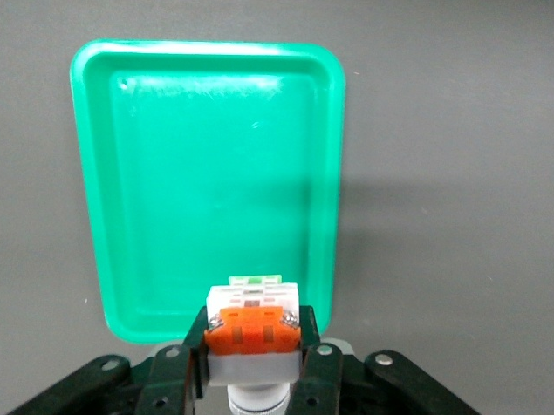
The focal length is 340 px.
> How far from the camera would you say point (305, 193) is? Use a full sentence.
Along the camera's viewing axis, point (305, 193) is 38.9cm out.
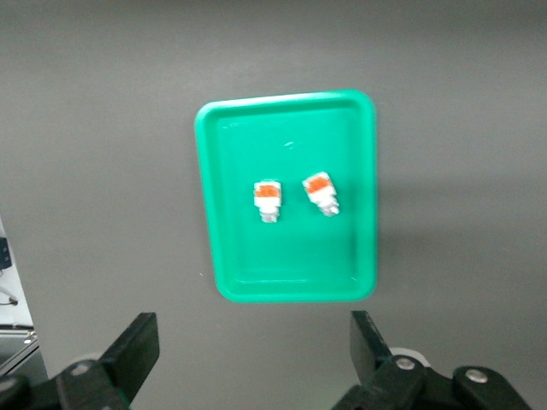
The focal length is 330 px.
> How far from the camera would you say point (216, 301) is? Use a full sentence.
Along the camera's viewing axis, point (216, 301) is 60.8cm out.
